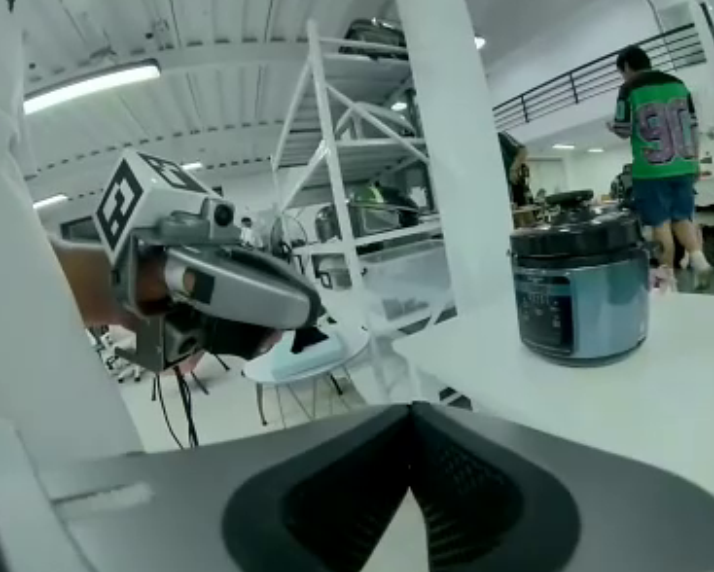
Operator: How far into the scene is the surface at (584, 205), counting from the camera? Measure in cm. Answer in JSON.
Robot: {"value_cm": 41.1}
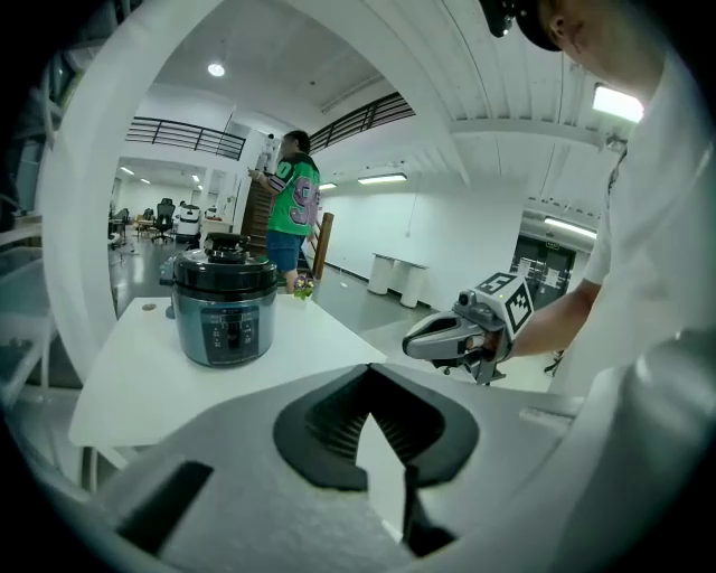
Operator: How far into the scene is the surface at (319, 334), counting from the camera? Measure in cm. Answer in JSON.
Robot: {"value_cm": 58.9}
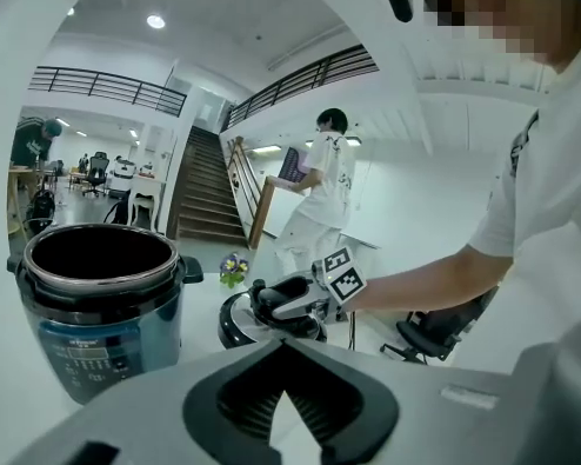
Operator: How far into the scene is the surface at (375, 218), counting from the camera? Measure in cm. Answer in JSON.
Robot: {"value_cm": 289.9}
